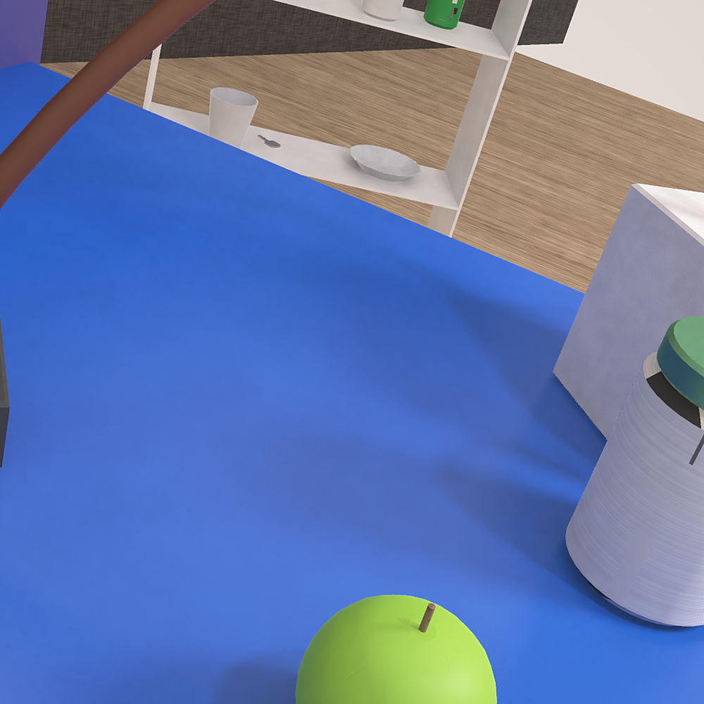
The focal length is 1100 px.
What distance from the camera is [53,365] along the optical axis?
1.707ft

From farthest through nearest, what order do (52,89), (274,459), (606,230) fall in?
(606,230)
(52,89)
(274,459)

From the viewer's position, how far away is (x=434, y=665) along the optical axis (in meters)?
0.334

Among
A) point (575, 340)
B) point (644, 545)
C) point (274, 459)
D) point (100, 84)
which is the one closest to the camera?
point (100, 84)

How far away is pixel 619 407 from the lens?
58.7cm

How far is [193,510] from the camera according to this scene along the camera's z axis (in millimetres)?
458

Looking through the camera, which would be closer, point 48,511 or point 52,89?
point 48,511

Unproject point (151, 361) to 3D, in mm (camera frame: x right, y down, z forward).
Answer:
(-100, 5, 546)

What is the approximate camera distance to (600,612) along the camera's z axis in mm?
471

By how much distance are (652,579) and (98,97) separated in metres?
0.298

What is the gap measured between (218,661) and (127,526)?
0.248 ft

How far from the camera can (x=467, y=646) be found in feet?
1.136

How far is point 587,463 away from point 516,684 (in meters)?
0.178

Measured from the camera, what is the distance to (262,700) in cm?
38.1

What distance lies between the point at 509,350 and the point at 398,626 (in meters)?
0.339

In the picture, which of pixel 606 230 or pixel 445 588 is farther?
pixel 606 230

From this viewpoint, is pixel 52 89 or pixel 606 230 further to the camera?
pixel 606 230

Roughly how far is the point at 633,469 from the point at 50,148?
268 mm

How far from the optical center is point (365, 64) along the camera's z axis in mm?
4022

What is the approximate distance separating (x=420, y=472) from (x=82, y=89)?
0.766 feet

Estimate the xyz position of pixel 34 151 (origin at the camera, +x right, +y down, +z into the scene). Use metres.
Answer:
(-0.123, -0.078, 0.425)

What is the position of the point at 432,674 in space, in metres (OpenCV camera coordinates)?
(0.024, 0.097, 0.332)

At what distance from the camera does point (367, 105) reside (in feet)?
11.795
